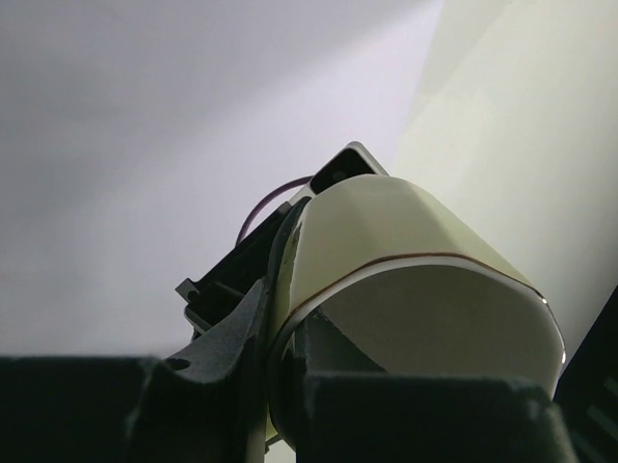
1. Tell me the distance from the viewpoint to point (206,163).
65.5 centimetres
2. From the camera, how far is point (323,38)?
63.4 centimetres
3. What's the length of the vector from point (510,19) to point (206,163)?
65.2 centimetres
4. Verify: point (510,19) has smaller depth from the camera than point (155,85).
no
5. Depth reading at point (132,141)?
59.9 centimetres
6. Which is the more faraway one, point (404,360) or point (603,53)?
point (603,53)
